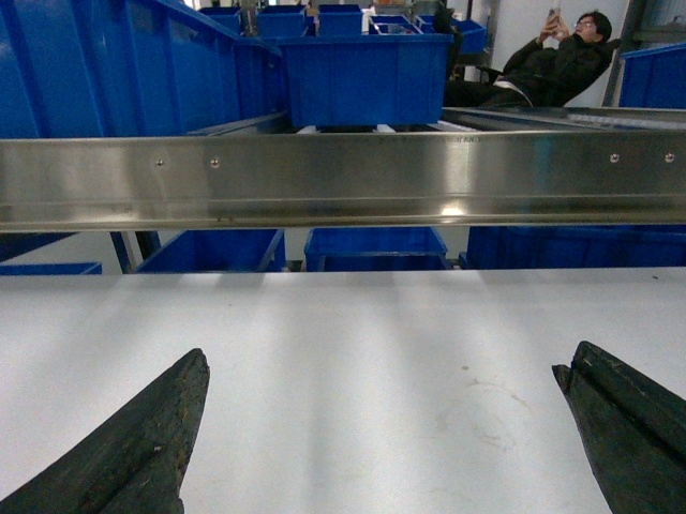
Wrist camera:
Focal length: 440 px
* **lens-to-spot at pixel x=558, y=248 distance (centimeters):** 82
* **distance from the spot at pixel x=130, y=82 to the spot at pixel x=343, y=178 (centimeters):** 24
* **the spot at pixel x=142, y=477 camera distance (centimeters):** 7
